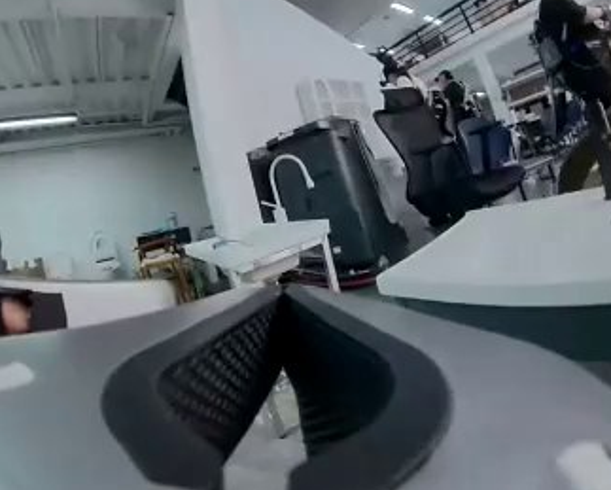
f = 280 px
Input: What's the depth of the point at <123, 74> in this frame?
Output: 2.75 m
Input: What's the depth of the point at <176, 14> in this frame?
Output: 1.57 m
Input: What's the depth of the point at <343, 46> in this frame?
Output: 3.45 m
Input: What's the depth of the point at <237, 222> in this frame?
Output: 1.72 m
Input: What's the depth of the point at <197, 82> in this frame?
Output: 1.51 m
